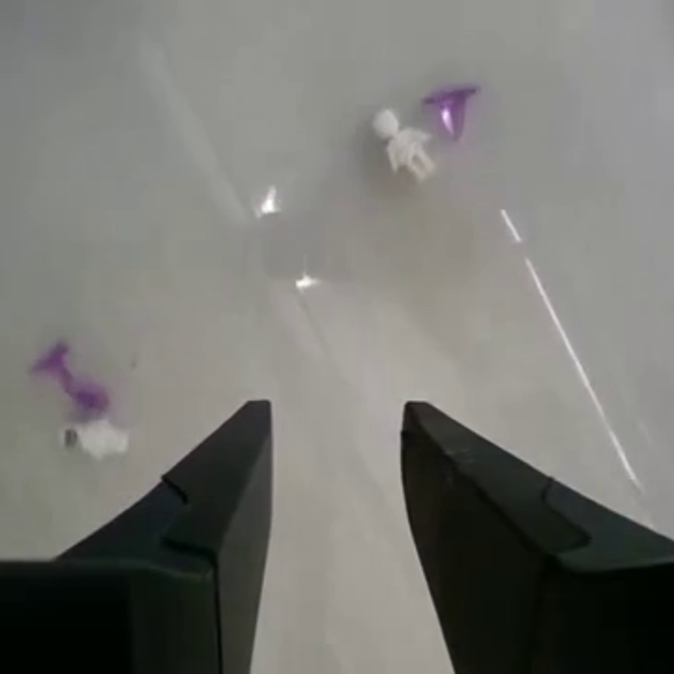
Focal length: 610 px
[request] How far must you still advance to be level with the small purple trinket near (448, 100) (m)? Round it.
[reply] 0.19 m.
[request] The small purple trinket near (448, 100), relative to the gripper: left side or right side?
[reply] Right.
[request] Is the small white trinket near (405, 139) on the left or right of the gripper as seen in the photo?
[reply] Right.
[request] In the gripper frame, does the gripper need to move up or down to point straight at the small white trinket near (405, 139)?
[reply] Up.
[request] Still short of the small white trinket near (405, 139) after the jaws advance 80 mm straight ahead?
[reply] Yep.
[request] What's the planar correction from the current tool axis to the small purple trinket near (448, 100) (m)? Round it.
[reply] 0.06 m to the right; 0.06 m up.
